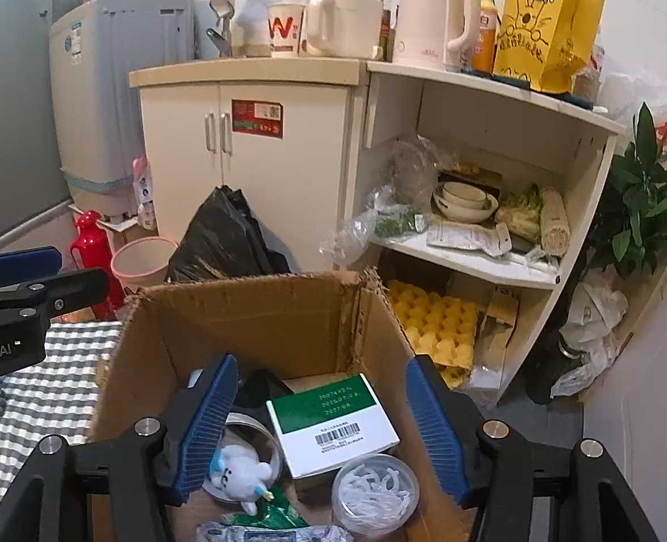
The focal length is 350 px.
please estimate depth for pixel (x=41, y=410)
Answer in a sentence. The depth is 259 millimetres.
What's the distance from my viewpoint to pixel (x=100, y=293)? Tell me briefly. About 149 millimetres.
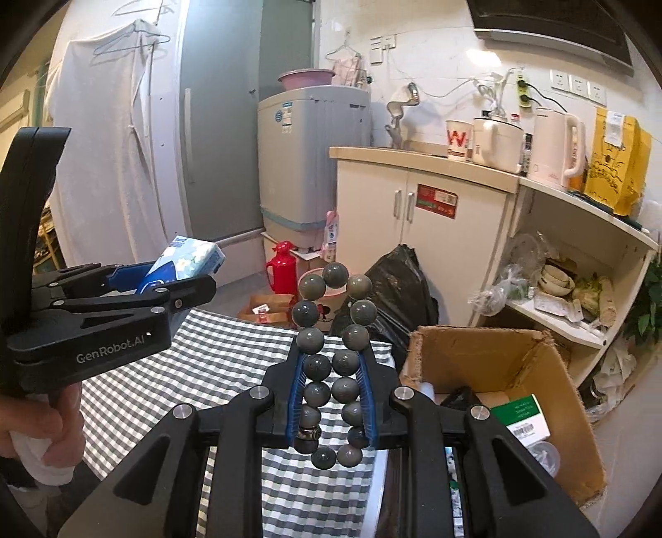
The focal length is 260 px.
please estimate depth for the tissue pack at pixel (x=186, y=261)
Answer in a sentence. The depth is 154 millimetres.
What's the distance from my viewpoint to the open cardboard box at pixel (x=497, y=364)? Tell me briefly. About 320 millimetres.
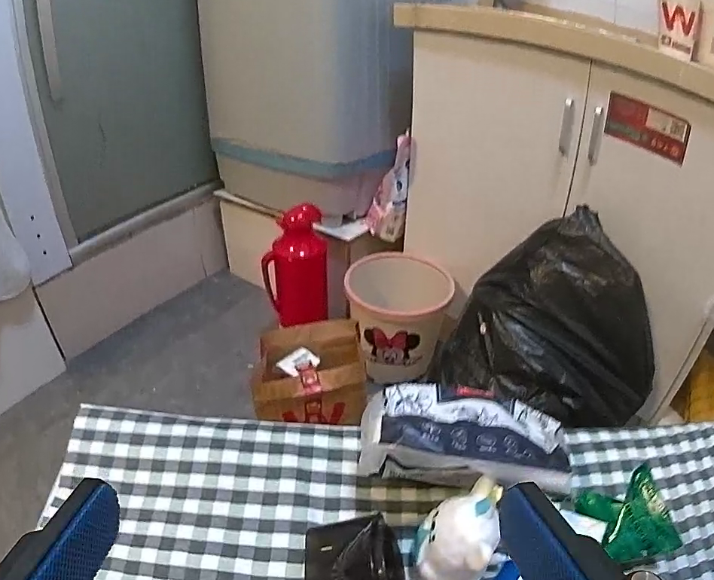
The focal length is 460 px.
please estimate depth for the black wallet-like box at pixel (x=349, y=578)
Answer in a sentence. The depth is 198 millimetres.
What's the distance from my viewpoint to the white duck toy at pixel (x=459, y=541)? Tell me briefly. About 205 millimetres.
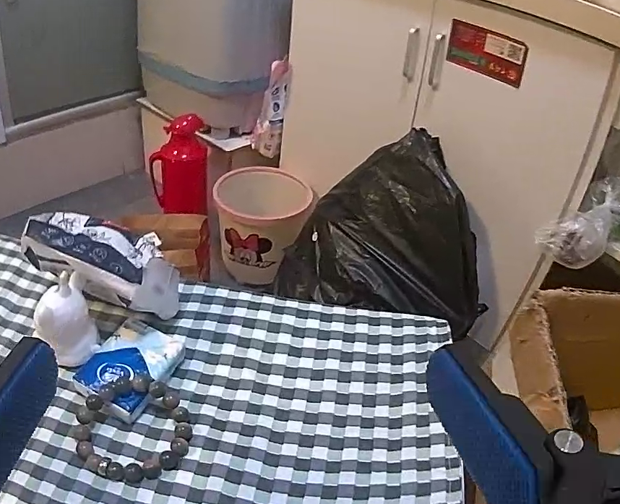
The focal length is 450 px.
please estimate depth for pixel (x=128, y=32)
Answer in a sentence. The depth is 1189 millimetres.
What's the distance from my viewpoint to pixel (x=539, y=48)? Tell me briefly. About 595 millimetres.
